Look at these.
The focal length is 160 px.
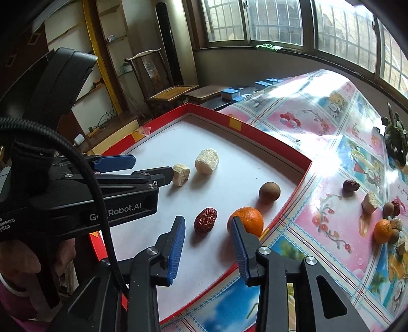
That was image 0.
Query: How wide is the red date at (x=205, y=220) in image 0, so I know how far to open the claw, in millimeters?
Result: A grasp on the red date at (x=205, y=220) in image 0 requires a jaw opening of about 19 millimeters.
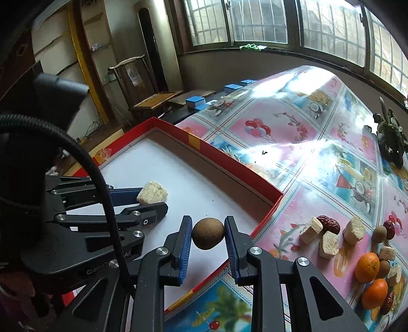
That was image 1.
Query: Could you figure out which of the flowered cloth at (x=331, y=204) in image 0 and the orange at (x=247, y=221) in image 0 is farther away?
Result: Comparing the orange at (x=247, y=221) in image 0 and the flowered cloth at (x=331, y=204) in image 0, the more distant object is the flowered cloth.
